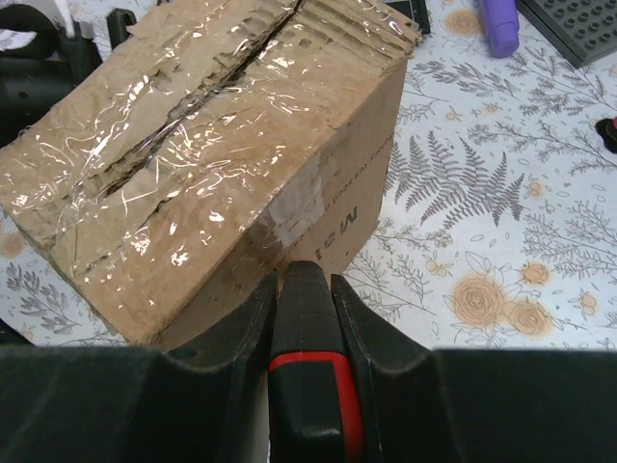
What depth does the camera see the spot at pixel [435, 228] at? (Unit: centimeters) 35 centimetres.
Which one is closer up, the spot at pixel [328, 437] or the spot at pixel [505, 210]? The spot at pixel [328, 437].
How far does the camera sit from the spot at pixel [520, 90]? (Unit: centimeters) 38 centimetres.
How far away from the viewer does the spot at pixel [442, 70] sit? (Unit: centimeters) 40 centimetres.
